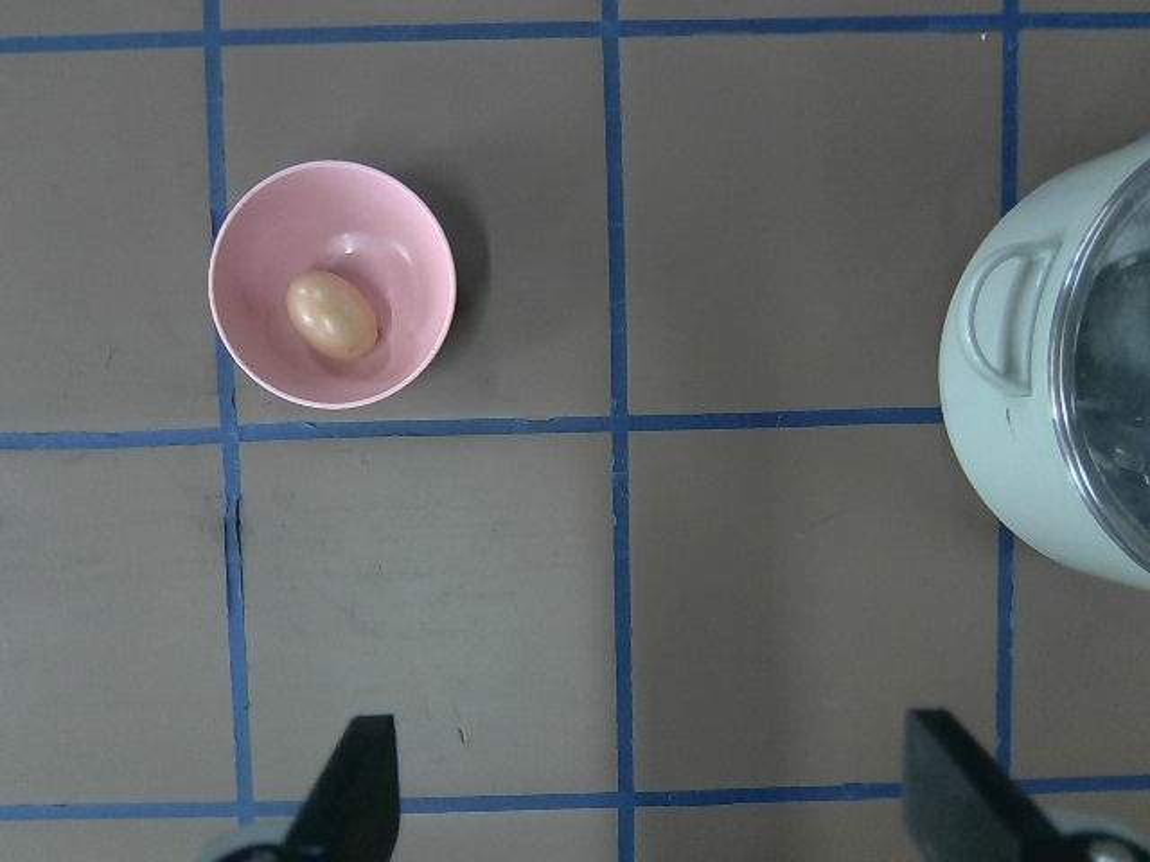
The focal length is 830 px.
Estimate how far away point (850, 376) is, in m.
0.51
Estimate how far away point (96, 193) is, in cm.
50.7
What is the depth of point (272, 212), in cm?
47.0
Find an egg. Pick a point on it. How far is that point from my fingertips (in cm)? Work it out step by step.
Where the fingertips would meet: at (644, 732), depth ≈ 16.0 cm
Egg: at (333, 318), depth ≈ 47.9 cm
Ahead = object depth - fingertip depth = 47.9 - 16.0 = 31.9 cm
Right of the fingertips ≈ -15.6 cm
Down from the fingertips ≈ -12.2 cm
Distance = √(ahead² + right² + down²) = √(31.9² + (-15.6)² + (-12.2)²) = 37.5 cm
